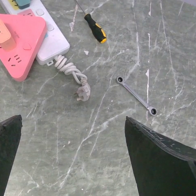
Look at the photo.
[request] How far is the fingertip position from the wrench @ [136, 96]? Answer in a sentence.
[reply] Right now, the wrench @ [136, 96] is 34 centimeters from the gripper tips.
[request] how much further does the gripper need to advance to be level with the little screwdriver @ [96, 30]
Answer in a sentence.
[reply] For the fingertips to be even with the little screwdriver @ [96, 30], the arm must advance 33 centimeters.
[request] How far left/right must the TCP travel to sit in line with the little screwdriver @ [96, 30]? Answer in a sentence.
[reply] Relative to the jaws, the side-to-side position of the little screwdriver @ [96, 30] is 4 centimeters right.
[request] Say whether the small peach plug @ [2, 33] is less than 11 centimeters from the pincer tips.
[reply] no
